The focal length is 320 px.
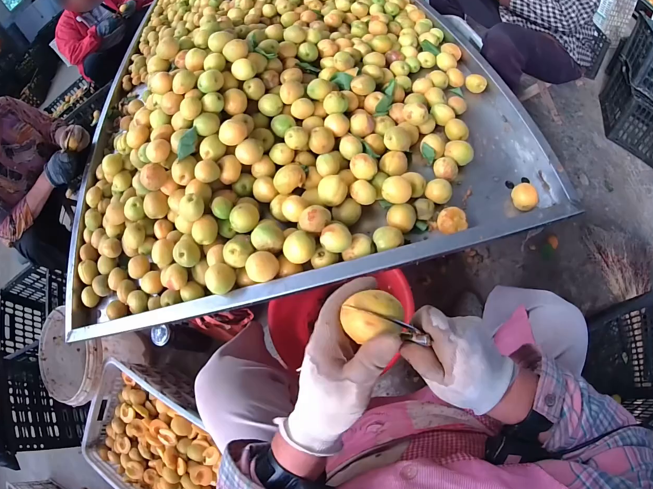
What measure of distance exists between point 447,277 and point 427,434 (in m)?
0.602

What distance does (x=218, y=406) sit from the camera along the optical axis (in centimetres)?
39.1

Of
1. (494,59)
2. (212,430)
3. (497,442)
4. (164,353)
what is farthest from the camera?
(164,353)

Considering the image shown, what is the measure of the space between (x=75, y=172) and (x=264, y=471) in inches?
33.85

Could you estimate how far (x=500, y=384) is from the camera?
0.243m

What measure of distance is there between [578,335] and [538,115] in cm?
113.3

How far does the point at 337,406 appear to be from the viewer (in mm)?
230

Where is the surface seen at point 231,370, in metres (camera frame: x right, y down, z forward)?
(-0.136, 0.181, 0.423)

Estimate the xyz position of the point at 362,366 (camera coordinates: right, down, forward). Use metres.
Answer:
(0.028, 0.093, 0.233)

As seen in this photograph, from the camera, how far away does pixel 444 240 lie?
1.512 feet

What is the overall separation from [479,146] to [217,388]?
2.055 feet

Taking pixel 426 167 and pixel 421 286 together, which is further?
pixel 421 286

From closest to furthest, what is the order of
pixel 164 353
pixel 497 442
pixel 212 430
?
1. pixel 497 442
2. pixel 212 430
3. pixel 164 353

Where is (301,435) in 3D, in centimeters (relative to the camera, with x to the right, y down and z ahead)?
(-2.0, 15.9, 23.4)

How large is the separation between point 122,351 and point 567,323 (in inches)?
40.80

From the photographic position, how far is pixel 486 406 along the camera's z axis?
242 millimetres

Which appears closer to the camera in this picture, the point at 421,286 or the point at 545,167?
the point at 545,167

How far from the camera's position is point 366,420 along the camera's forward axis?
1.404 ft

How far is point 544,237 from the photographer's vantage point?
0.855 m

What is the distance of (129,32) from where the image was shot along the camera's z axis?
4.145 ft

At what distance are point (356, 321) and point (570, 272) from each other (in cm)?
97.1

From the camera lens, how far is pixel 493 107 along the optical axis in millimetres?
598
